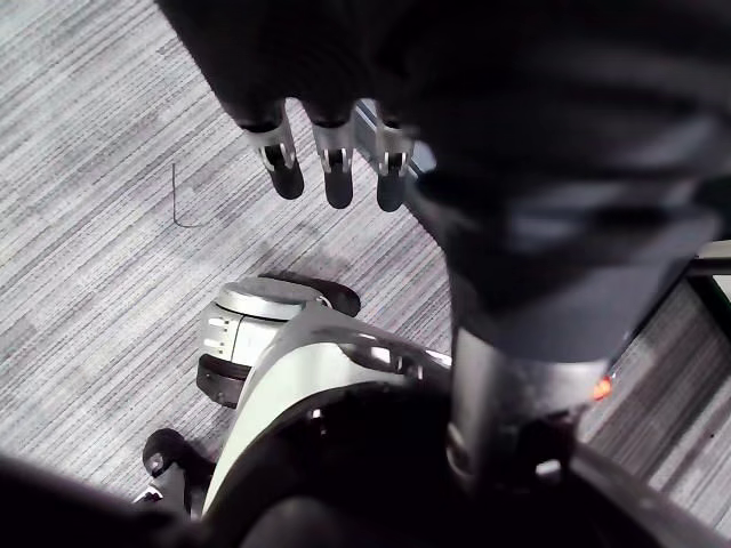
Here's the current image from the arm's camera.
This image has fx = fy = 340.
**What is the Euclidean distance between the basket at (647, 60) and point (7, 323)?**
I don't see any basket in this image.

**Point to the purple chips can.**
There isn't a purple chips can in this view.

**Quick one: depth of the floor at (104, 228)?**
around 52.2 centimetres

